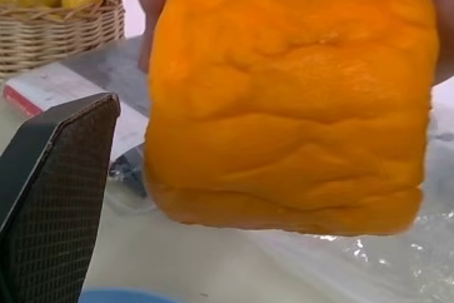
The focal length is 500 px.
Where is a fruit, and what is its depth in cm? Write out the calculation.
Pixel: (292, 97)
Opposite edges: (149, 87), (429, 109)
Apparent size = sqrt((429 - 149)**2 + (109 - 87)**2) = 281 px
Actual size ~ 5.4 cm
Distance = focal length * actual size / apparent size = 500 * 5.4 / 281 = 9.6 cm
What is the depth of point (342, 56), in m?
0.091
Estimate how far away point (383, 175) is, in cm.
9.3
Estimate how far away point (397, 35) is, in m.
0.093
